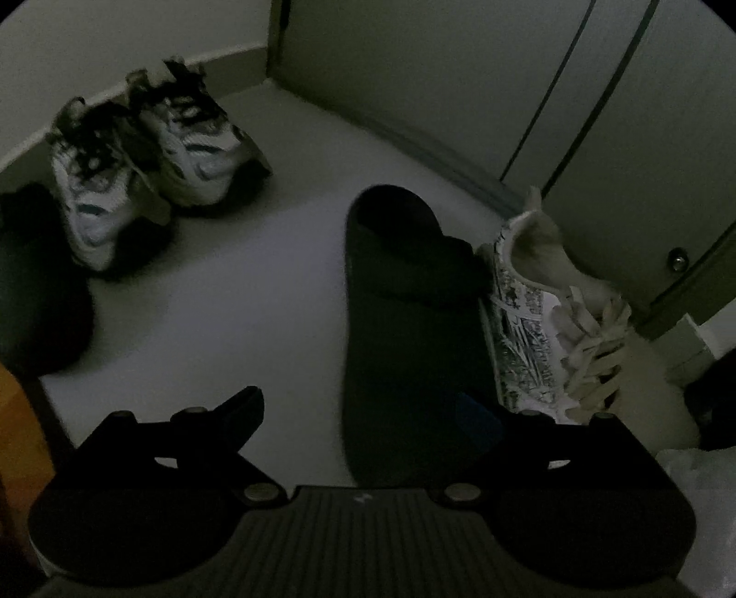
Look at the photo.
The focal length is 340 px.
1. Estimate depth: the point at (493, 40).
0.257 m
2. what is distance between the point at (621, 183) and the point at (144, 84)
0.510 m
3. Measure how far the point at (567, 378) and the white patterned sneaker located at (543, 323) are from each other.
0.041 m
